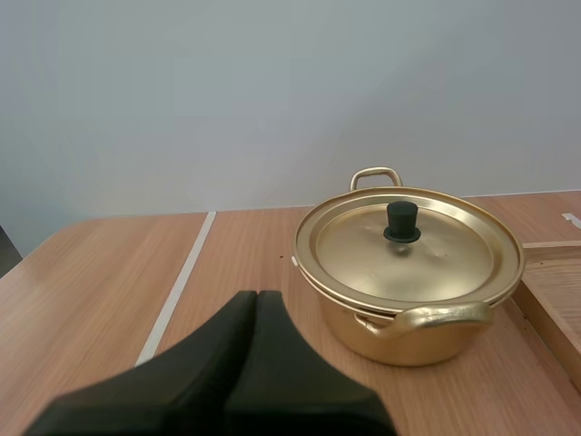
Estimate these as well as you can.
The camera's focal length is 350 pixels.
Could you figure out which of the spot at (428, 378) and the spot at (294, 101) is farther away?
The spot at (294, 101).
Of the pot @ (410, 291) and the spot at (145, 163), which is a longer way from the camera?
The spot at (145, 163).
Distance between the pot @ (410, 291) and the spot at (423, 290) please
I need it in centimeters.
0.8 centimeters.
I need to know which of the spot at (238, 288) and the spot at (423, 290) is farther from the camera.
The spot at (238, 288).
